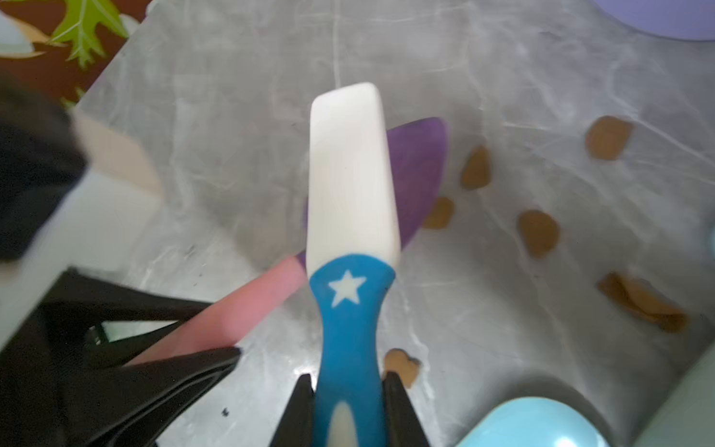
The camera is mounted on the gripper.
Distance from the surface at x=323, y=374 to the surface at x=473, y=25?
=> 10.9in
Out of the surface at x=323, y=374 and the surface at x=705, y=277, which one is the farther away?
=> the surface at x=705, y=277
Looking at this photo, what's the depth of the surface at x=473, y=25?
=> 10.3in
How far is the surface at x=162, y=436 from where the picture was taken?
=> 10.6in
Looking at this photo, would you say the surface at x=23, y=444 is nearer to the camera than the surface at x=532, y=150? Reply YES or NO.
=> YES
